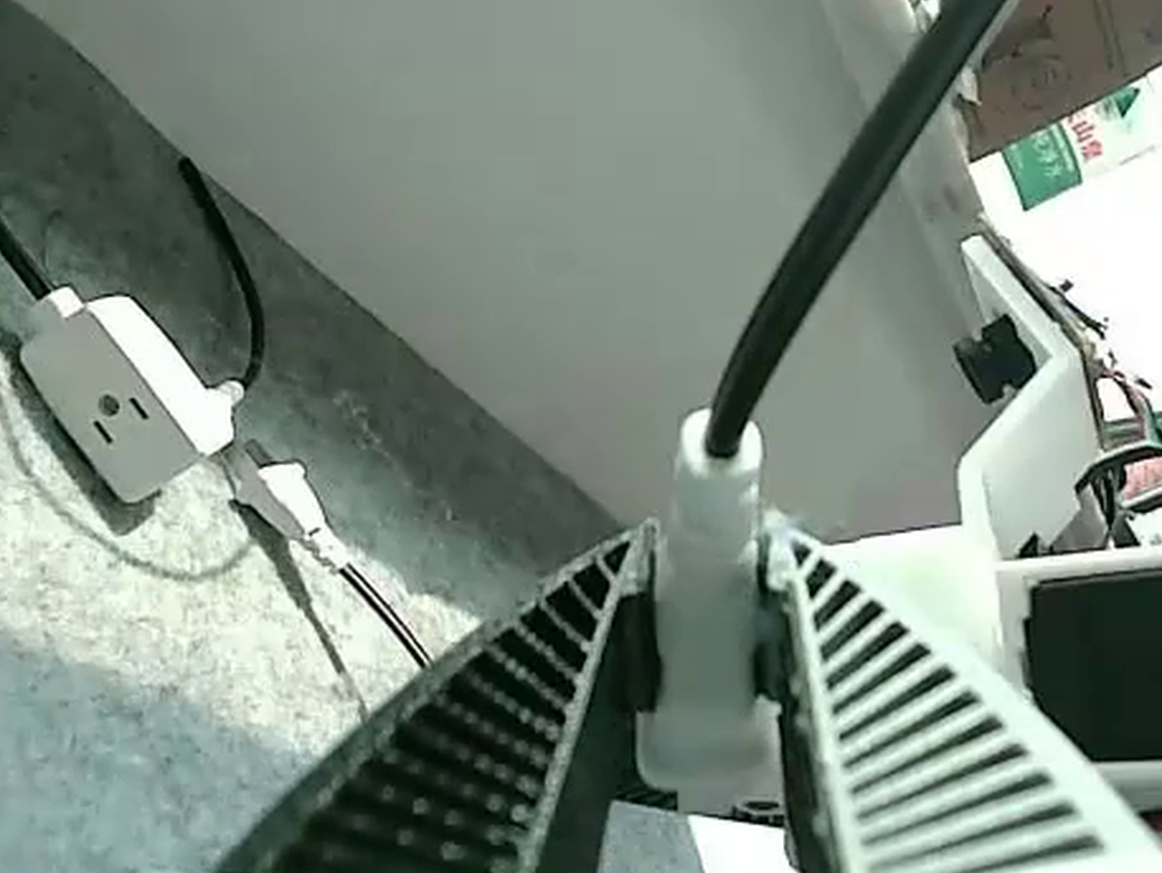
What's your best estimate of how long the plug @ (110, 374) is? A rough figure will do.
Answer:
about 6 centimetres
